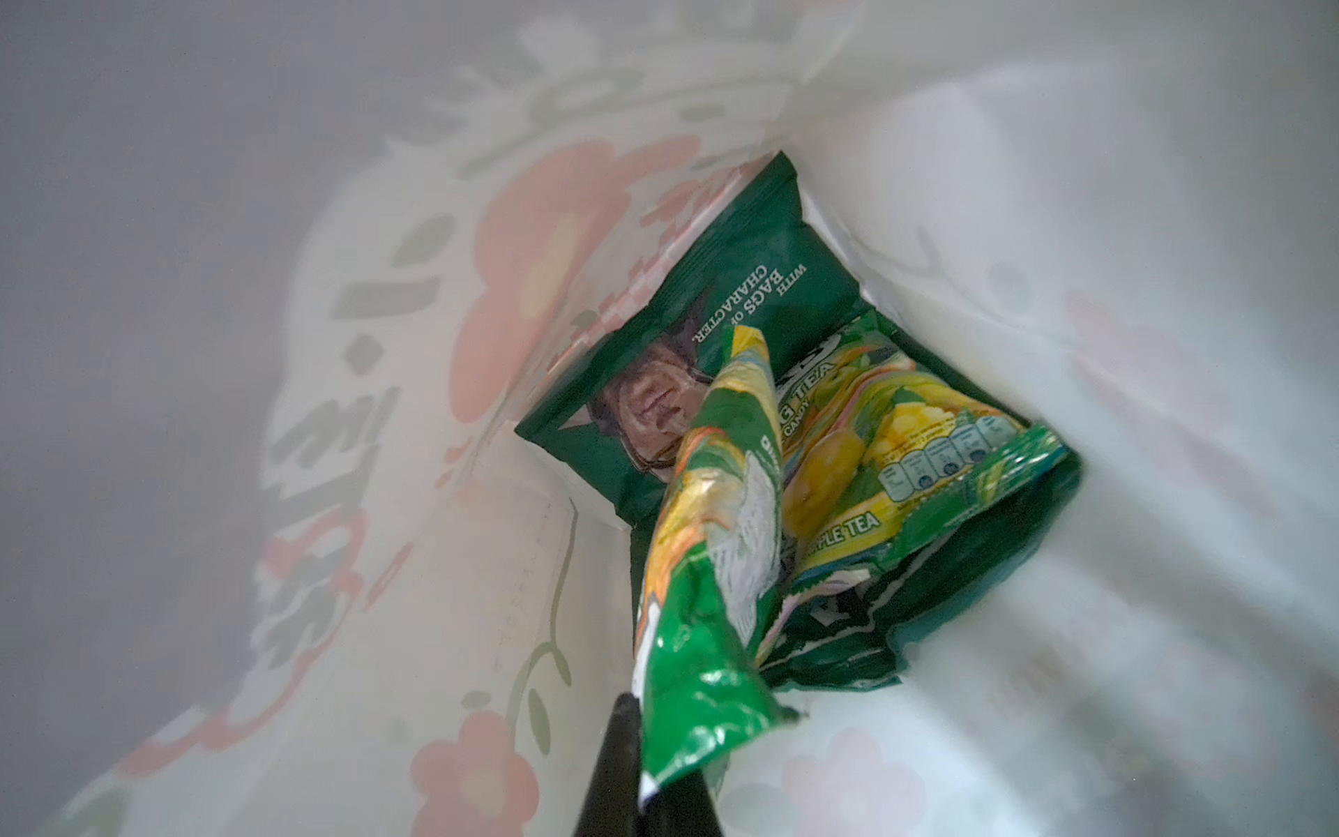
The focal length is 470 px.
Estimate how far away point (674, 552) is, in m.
0.106
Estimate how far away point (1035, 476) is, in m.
0.159
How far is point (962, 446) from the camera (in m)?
0.178
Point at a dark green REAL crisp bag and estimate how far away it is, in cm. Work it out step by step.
Location: (760, 274)
Edge pixels: (589, 482), (813, 231)
Span in the image = √((813 − 589)² + (482 − 231)²) = 336 px
Actual span ≈ 18.4 cm
Distance from the camera = focal length × actual span ÷ span in the image = 470 × 18.4 ÷ 336 = 25.7 cm
